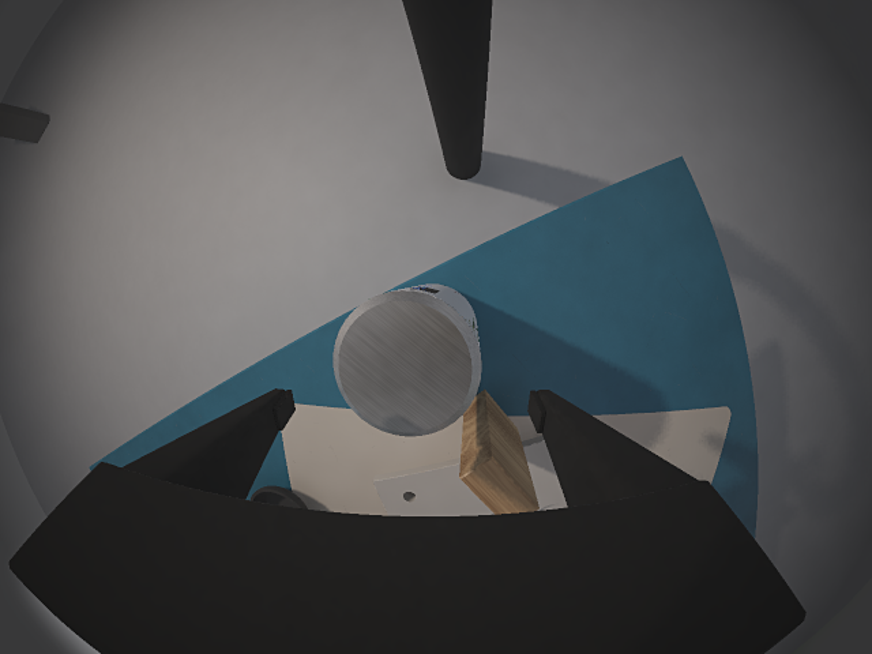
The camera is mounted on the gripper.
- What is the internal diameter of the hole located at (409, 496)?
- about 0.4 inches
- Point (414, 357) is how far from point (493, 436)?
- about 3.2 inches
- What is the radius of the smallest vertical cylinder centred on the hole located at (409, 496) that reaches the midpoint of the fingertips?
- about 5.6 inches
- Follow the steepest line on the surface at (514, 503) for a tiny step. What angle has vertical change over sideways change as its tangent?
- about 0 degrees
